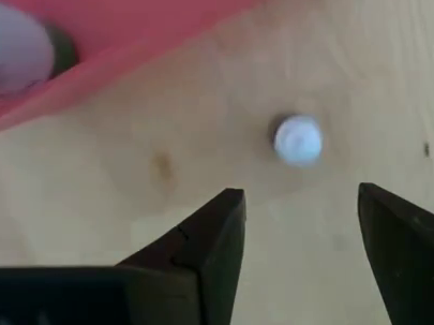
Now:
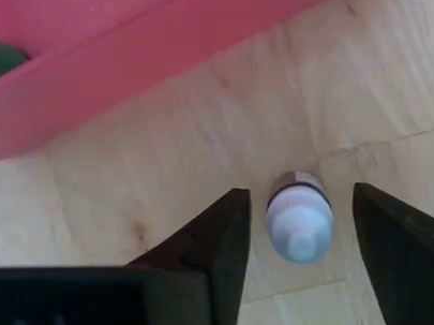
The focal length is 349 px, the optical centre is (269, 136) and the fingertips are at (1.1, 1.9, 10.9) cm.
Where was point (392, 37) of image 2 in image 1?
[341, 7]
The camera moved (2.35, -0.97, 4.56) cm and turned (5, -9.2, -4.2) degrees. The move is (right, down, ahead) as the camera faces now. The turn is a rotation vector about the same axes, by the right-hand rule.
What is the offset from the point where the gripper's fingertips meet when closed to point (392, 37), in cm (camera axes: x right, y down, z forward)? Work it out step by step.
In image 1: (341, 7)
Lens distortion: small
With the camera's turn undone = (341, 7) rotated by (-5, 9.2, 4.2) degrees = (408, 43)
Parallax in x = 408 − 392 = 16 px
Pixels from centre = 408 − 269 = 139 px
Depth = (focal length × move right − pixels from centre × move ahead) / parallax = (349 × 2.35 − 139 × 4.56) / 16 = (820.15 − 633.84) / 16 = 186.31 / 16 = 11.6 cm
Right of the camera = (x − centre x) × depth / focal length = (392 − 269) × 11.6 / 349 = 4.1 cm
Down from the camera = (y − centre y) × depth / focal length = (37 − 136) × 11.6 / 349 = -3.3 cm
From the fingertips = (right, down, depth) − fingertips = (4.1, -3.3, 11.6) − (1.1, 1.9, 10.9) = (3.0, -5.2, 0.7) cm
Is that point where the fingertips would close? no
